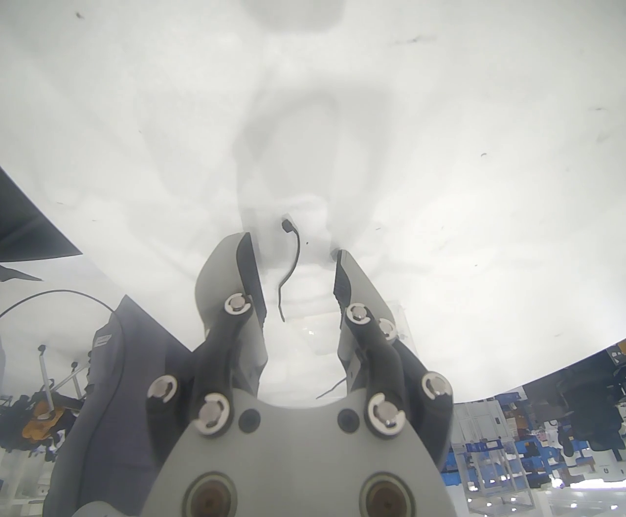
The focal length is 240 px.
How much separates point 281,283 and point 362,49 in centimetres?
12.4

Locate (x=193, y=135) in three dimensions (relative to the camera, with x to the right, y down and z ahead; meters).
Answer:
(-0.040, -0.044, 0.082)

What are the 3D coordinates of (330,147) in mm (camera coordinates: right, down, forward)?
(10, -41, 87)

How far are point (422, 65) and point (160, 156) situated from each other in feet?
0.313

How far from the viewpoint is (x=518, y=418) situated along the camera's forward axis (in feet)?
17.014

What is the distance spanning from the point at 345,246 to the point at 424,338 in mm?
176

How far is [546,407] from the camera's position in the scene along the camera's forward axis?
119.46 inches

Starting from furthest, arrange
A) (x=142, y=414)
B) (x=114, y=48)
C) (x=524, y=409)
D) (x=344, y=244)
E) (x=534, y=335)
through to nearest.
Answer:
(x=524, y=409) → (x=142, y=414) → (x=534, y=335) → (x=344, y=244) → (x=114, y=48)

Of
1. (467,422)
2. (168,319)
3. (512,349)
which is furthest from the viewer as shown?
(467,422)

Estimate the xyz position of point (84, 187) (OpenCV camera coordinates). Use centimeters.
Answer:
(-9.4, -3.0, 9.4)

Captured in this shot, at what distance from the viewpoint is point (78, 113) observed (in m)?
0.073

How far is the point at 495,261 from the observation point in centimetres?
14.4

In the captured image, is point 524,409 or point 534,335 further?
point 524,409

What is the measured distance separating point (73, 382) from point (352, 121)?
344.6 centimetres

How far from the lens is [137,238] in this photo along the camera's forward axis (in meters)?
0.119

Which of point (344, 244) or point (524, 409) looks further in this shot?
point (524, 409)

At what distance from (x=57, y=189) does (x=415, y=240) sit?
0.173 metres

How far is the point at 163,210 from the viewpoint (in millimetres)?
107

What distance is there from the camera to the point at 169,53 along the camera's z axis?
64mm

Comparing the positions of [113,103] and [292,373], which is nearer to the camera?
[113,103]

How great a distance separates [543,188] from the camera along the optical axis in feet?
0.337

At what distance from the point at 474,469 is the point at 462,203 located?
24.207 ft

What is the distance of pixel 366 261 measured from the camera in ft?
0.455
